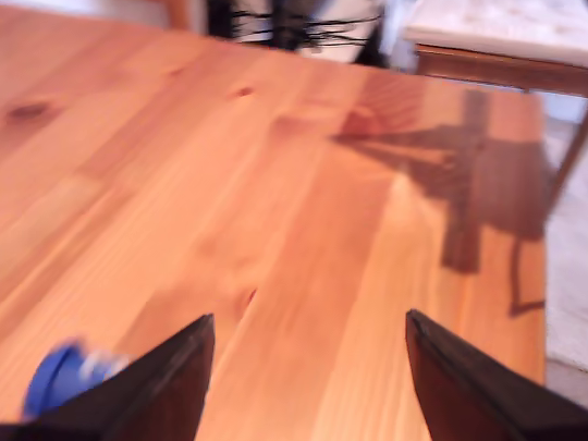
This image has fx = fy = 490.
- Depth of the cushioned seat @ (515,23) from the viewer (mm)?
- The depth is 1156 mm.
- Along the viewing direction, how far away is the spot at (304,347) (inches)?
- 8.6 in or so.
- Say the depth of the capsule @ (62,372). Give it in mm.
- About 172 mm.
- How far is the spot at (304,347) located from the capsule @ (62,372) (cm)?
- I get 9.6 cm.
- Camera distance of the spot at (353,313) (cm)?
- It's 23.2 cm away.
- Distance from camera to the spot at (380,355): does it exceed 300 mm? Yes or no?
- no
